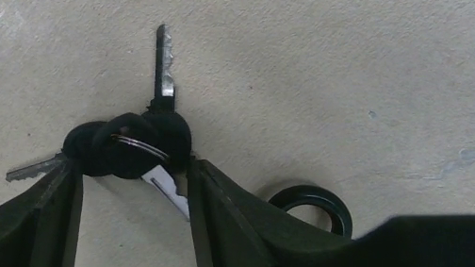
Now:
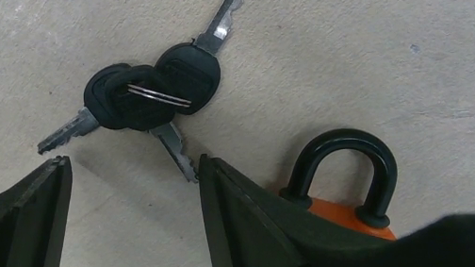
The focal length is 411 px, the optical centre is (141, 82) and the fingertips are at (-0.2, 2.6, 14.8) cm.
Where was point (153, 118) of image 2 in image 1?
[133, 167]
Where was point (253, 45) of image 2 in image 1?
[226, 103]
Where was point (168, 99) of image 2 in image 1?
[149, 148]
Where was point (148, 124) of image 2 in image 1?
[128, 172]
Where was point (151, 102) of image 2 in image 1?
[133, 151]
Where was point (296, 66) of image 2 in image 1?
[264, 124]
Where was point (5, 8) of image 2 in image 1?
out of view
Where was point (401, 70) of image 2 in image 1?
[359, 133]
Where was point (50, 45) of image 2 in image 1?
[31, 90]
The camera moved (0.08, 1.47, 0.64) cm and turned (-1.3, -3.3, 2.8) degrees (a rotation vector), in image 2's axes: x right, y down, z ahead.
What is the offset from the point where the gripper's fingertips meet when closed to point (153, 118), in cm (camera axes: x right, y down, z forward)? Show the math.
Match in image 1: (133, 167)
Lens distortion: small
Without the rotation = (133, 167) rotated by (1.3, 3.3, -2.8) degrees = (161, 157)
Disparity in y = 157 - 118 = 39 px
Pixels from centre = 157 - 82 = 75 px
Depth = (focal length · move down - pixels from centre · move ahead) / disparity = (411 · 1.47 - 75 · 0.64) / 39 = (604.17 - 48) / 39 = 556.17 / 39 = 14.3 cm
Right of the camera = (x - centre x) · depth / focal length = (153 - 141) · 14.3 / 411 = 0.4 cm
Down from the camera = (y - centre y) · depth / focal length = (118 - 82) · 14.3 / 411 = 1.3 cm
From the fingertips = (right, down, depth) - fingertips = (0.4, 1.3, 14.3) - (-0.2, 2.6, 14.8) = (0.6, -1.3, -0.5) cm
Between the fingers? maybe
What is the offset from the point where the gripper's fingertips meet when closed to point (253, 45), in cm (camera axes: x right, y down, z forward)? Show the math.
Match in image 1: (226, 103)
Lens distortion: small
Without the rotation = (226, 103) rotated by (1.3, 3.3, -2.8) degrees = (252, 89)
Disparity in y = 89 - 45 = 44 px
Pixels from centre = 89 - 82 = 7 px
Depth = (focal length · move down - pixels from centre · move ahead) / disparity = (411 · 1.47 - 7 · 0.64) / 44 = (604.17 - 4.48) / 44 = 599.69 / 44 = 13.6 cm
Right of the camera = (x - centre x) · depth / focal length = (253 - 141) · 13.6 / 411 = 3.7 cm
Down from the camera = (y - centre y) · depth / focal length = (45 - 82) · 13.6 / 411 = -1.2 cm
From the fingertips = (right, down, depth) - fingertips = (3.7, -1.2, 13.6) - (-0.2, 2.6, 14.8) = (3.9, -3.8, -1.2) cm
Between the fingers? no
